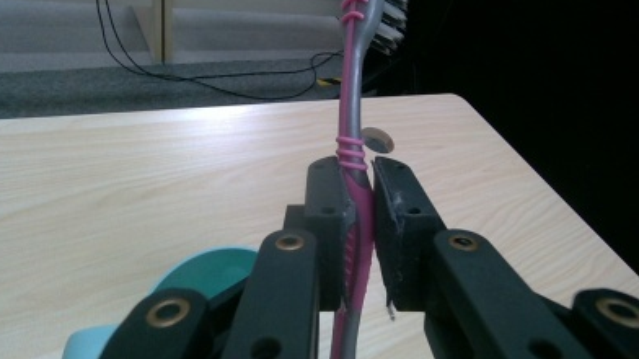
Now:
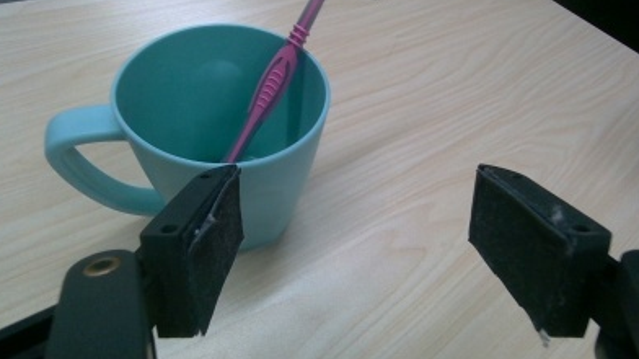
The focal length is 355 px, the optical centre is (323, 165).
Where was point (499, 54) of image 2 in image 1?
[483, 230]
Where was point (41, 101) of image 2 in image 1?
[62, 229]
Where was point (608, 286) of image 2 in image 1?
on the gripper
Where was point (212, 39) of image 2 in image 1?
[231, 257]
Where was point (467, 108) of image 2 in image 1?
hidden
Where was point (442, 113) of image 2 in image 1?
hidden
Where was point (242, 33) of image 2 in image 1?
[257, 256]
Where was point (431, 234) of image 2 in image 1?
out of view
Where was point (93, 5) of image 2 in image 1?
[132, 127]
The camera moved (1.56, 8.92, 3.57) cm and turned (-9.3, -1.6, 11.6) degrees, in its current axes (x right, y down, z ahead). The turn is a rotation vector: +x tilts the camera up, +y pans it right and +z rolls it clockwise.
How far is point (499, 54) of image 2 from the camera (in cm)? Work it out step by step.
Same point in image 1: (483, 230)
Lens distortion: small
Corrected for the turn = (483, 230) rotated by (9.3, 1.6, -11.6) degrees = (498, 138)
Parallax in y = 138 − 54 = 84 px
Pixels from centre = 138 − 165 = -27 px
Depth = (focal length × move down − pixels from centre × move ahead) ÷ parallax = (355 × 8.92 − (-27) × 3.57) ÷ 84 = (3166.6 − (-96.39)) ÷ 84 = 3262.99 ÷ 84 = 38.8 cm
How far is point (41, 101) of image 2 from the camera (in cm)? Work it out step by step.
Same point in image 1: (62, 229)
Lens distortion: small
Corrected for the turn = (62, 229) rotated by (9.3, 1.6, -11.6) degrees = (95, 218)
Parallax in y = 218 − 101 = 117 px
Pixels from centre = 218 − 165 = 53 px
Depth = (focal length × move down − pixels from centre × move ahead) ÷ parallax = (355 × 8.92 − 53 × 3.57) ÷ 117 = (3166.6 − 189.21) ÷ 117 = 2977.39 ÷ 117 = 25.4 cm
